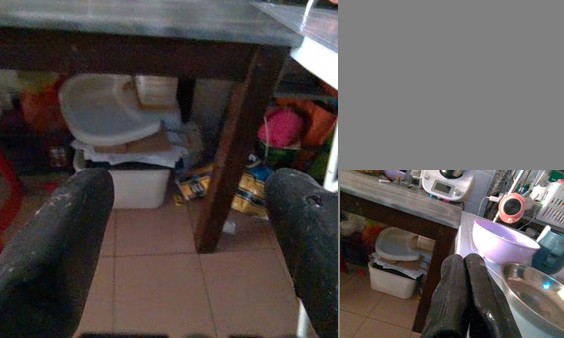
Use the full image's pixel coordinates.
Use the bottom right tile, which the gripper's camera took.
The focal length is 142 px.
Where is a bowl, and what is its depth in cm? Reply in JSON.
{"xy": [501, 241], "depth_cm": 24.8}
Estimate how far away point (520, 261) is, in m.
0.27
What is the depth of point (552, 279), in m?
0.24
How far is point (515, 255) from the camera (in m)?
0.25
